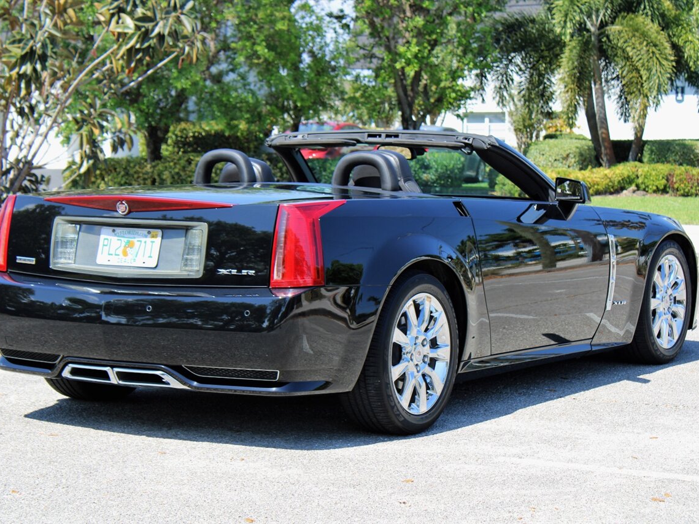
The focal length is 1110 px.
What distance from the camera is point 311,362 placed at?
4.51m

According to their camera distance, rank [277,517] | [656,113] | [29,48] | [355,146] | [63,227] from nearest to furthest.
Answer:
[277,517], [63,227], [355,146], [29,48], [656,113]

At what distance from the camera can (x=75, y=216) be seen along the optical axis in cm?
489

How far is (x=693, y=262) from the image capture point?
730 centimetres

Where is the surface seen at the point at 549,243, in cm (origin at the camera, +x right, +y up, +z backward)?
(105, 10, -584)

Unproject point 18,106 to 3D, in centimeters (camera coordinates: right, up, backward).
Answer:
(-439, 206, -1470)

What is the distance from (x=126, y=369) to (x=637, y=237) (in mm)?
3363

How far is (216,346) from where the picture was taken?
4.48 metres

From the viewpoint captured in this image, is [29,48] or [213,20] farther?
[213,20]

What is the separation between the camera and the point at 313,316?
448cm

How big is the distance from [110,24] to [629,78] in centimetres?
1695

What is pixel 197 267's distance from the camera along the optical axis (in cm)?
458

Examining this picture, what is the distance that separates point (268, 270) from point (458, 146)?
1.64m

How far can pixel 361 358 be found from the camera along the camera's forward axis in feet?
15.2

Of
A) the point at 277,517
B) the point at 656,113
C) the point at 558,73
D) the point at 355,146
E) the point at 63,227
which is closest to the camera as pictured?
the point at 277,517

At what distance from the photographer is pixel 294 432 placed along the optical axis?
505 centimetres

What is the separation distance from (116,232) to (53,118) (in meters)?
10.6

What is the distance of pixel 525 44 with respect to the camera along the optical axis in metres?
30.6

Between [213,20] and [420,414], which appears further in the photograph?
[213,20]

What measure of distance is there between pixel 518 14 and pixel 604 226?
2586 centimetres

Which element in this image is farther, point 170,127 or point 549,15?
point 549,15

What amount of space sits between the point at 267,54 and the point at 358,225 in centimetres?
1743

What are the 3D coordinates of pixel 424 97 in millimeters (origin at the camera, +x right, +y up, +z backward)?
(1896, 4123, -27846)
